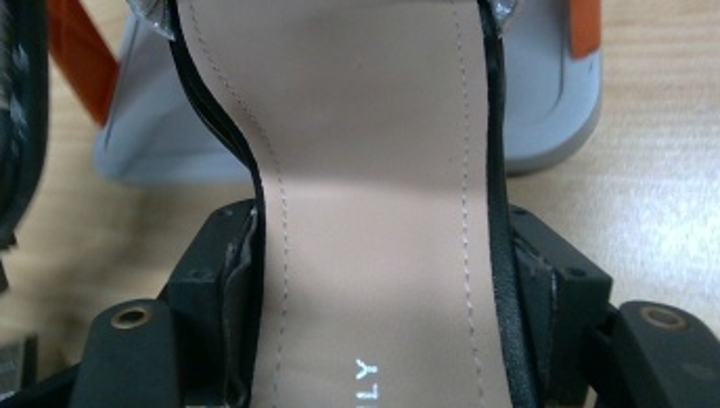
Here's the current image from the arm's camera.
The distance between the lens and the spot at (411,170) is 9.0cm.
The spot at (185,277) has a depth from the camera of 6.9cm.
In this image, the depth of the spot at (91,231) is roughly 24.3cm.
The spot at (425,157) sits 9.1cm from the camera.
